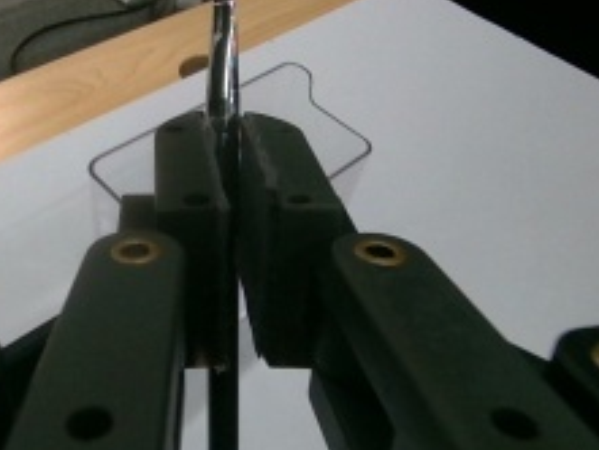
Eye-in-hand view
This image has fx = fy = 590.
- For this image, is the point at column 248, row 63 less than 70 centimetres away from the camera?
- Yep
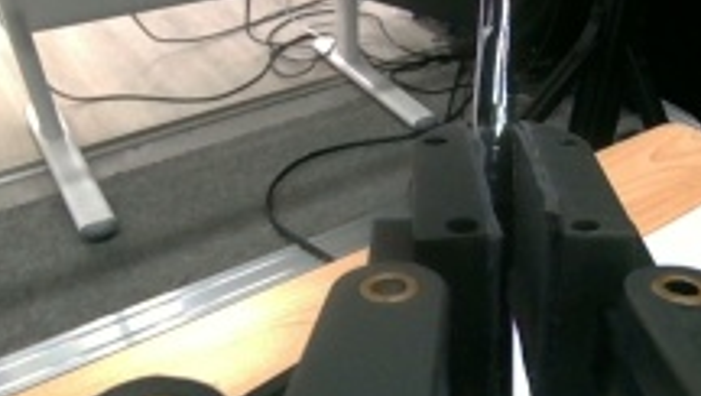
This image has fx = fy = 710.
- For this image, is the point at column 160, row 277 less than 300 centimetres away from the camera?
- Yep
